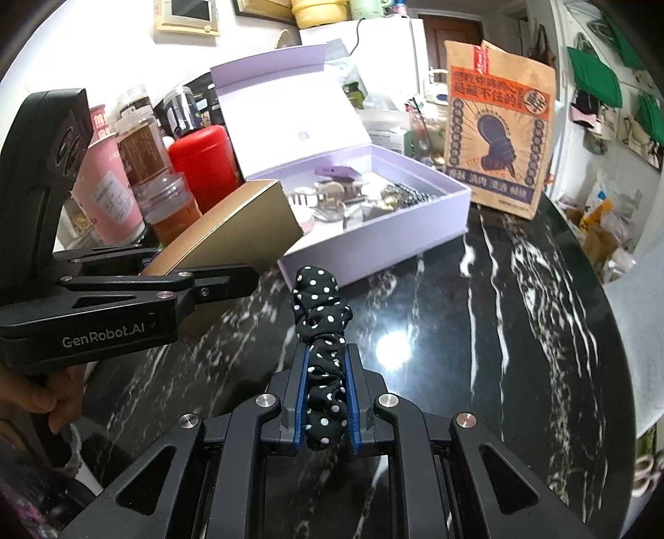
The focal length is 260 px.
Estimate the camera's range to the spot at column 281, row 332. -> 222 millimetres
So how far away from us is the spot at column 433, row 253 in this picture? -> 262 millimetres
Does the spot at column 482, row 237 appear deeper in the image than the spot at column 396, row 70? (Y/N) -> N
